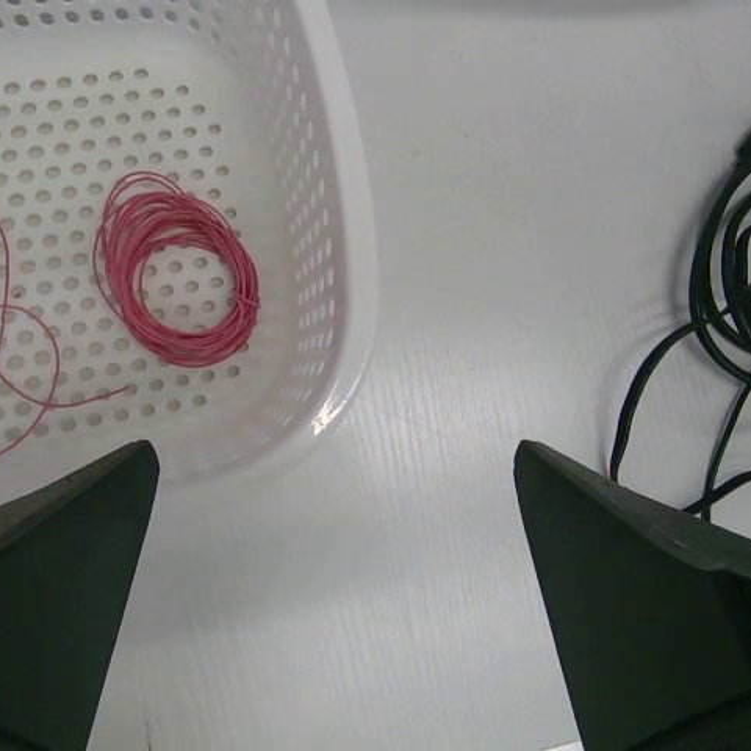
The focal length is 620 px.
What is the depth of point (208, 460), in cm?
23.6
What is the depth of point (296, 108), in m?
0.243
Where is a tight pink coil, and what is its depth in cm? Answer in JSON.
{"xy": [174, 269], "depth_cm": 28.8}
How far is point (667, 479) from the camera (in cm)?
31.6
